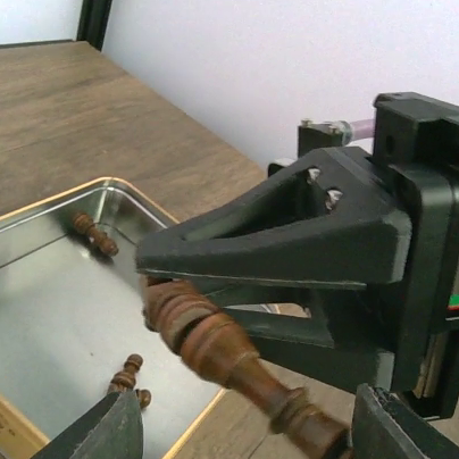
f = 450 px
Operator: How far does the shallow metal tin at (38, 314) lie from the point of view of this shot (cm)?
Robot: About 31.2 cm
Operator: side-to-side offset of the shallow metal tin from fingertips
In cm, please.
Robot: Left: 14.7 cm
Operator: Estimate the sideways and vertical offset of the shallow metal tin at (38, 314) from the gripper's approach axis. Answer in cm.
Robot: Left: 14.7 cm; down: 9.8 cm
